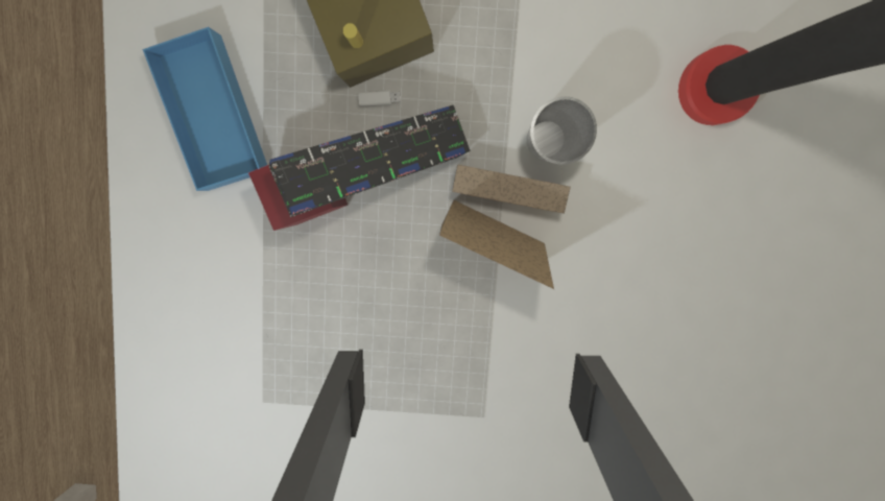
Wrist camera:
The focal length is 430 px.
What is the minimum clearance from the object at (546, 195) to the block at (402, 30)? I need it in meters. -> 0.138
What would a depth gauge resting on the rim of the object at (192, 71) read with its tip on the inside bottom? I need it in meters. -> 0.026
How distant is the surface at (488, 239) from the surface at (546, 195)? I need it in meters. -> 0.094
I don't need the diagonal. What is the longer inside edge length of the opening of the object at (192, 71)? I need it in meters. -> 0.168
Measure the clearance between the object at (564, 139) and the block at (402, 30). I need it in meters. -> 0.141
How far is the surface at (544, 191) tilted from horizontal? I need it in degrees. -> 0
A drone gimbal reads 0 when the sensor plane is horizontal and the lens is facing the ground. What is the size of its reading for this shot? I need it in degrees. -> 8
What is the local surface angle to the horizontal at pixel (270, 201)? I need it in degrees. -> 0
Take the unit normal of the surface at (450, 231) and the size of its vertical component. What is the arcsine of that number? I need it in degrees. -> 17
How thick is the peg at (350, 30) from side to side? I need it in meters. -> 0.014
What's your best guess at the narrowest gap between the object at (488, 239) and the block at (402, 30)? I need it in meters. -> 0.176
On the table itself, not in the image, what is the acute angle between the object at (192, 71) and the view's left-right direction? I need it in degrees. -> 73
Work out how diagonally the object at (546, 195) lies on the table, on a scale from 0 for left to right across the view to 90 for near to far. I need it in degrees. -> 11
